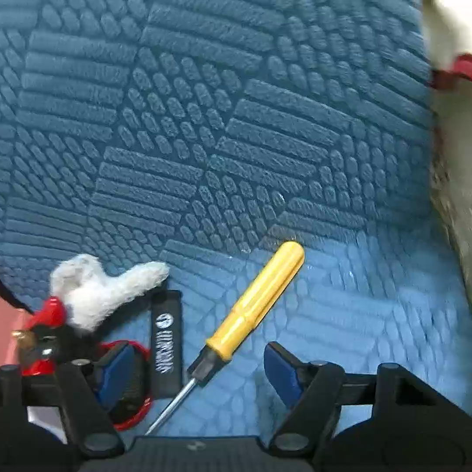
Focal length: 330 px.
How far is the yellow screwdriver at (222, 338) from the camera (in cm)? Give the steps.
Real span ≈ 1.8 cm
Edge pixels: (214, 332), (237, 349)
Span in the image = √((237 − 214)² + (349 − 332)²) = 29 px
Depth = focal length × real span ÷ span in the image = 330 × 1.8 ÷ 29 = 20.5 cm
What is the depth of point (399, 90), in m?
0.13
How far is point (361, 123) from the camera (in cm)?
15.0
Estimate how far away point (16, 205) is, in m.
0.21
